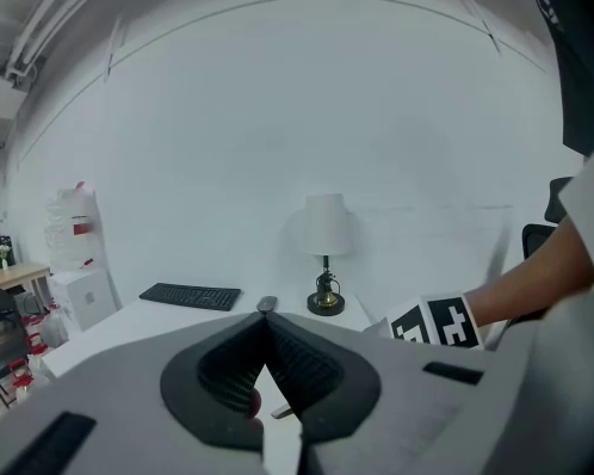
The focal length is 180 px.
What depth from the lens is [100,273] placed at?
0.67 m

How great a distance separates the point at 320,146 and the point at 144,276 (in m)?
1.02

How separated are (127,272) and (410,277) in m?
1.38

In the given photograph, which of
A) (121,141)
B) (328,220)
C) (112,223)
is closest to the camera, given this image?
(328,220)

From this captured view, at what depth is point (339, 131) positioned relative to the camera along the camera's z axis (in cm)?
59.0

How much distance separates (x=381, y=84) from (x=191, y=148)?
0.81 metres

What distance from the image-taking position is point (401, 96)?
556 mm

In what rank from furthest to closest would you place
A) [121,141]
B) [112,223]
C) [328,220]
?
[112,223] > [121,141] > [328,220]

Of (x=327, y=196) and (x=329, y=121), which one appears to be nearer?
(x=327, y=196)

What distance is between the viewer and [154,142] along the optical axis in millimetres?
589

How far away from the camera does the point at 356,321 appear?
0.53 meters

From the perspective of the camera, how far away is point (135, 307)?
522mm

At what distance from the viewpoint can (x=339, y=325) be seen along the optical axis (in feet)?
1.70

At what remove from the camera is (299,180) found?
62.4 cm

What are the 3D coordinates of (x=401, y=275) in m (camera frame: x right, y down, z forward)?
(0.415, 0.149, 0.680)

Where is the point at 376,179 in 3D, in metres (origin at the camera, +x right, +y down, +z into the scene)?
(0.290, -0.204, 0.621)

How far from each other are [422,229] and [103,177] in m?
1.58

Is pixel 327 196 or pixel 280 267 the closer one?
pixel 327 196

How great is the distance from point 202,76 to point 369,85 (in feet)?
2.28

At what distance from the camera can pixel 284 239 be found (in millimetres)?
664

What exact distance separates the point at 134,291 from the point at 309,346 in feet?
3.75

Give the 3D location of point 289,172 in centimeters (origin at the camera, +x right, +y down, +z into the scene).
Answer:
(-2.4, -23.3, 61.9)
